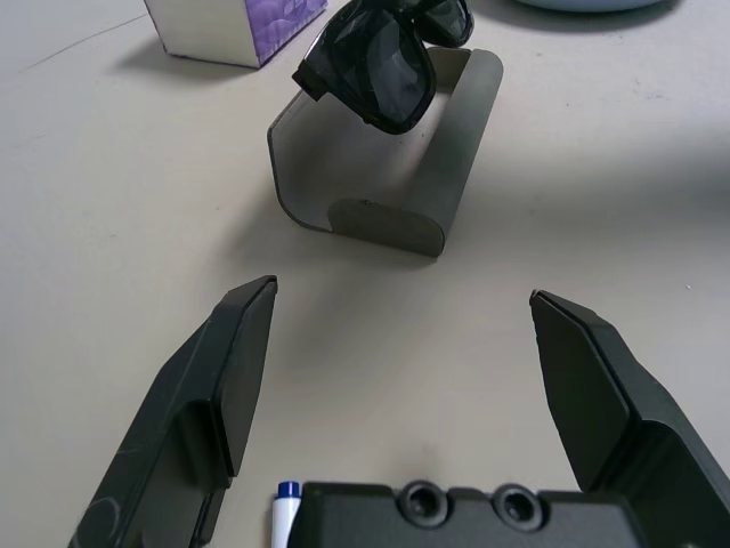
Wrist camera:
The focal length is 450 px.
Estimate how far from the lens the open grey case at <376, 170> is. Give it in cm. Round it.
The open grey case at <376, 170> sits about 26 cm away.
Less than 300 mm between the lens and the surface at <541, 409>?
Yes
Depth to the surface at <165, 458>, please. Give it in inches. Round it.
3 in, roughly.
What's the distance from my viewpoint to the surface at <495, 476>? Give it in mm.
Roughly 151 mm.
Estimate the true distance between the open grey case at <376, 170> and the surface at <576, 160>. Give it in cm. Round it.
Looks like 12 cm.
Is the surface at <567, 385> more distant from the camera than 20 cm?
No
